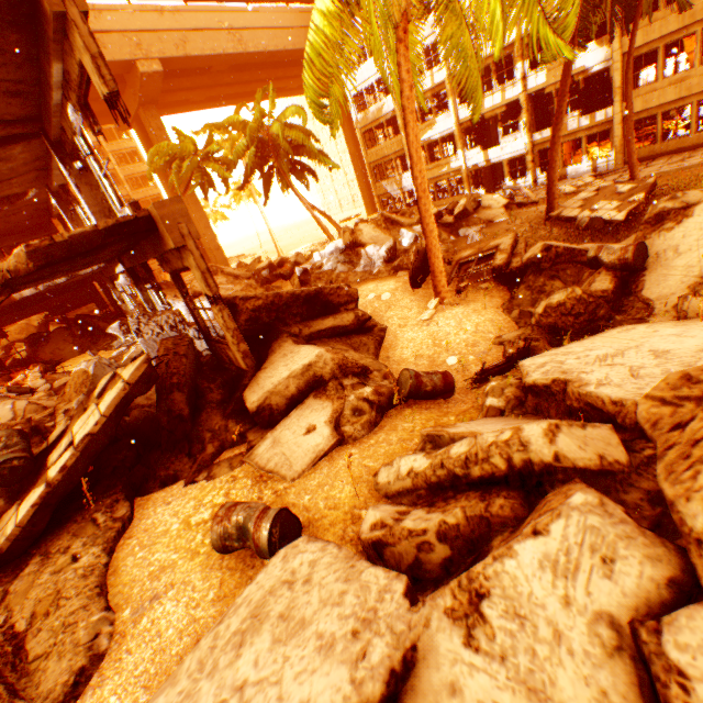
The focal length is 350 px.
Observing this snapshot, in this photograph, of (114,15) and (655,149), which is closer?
(655,149)

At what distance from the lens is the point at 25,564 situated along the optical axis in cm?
466

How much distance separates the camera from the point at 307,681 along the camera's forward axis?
203 centimetres

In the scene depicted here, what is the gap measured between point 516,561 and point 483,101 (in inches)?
1202

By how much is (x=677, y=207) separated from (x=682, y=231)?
31.8 inches

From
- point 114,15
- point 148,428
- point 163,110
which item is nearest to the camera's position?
point 148,428

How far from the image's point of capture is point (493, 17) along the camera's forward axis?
462cm

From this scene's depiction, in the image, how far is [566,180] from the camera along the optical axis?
23172 millimetres

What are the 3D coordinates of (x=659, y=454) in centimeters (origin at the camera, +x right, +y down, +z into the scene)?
(175, 58, 200)

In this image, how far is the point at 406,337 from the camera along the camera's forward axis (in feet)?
28.9

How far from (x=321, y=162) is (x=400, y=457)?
30734 mm

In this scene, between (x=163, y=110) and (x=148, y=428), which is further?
(x=163, y=110)

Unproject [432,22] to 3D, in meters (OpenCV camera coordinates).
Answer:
(5.60, -22.81, 24.38)

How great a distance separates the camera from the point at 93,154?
725cm

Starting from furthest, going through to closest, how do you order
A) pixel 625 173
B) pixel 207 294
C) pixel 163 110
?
pixel 163 110 > pixel 625 173 > pixel 207 294

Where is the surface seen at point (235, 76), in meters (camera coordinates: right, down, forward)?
(-10.64, -25.27, 32.28)

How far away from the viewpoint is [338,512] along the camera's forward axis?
4055 mm

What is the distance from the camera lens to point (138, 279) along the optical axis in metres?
9.41

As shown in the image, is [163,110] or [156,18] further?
[163,110]

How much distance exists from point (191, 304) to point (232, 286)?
10.4 meters

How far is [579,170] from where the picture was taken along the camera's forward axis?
22781 mm

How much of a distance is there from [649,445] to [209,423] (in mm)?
6408

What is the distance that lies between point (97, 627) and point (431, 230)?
28.8 ft
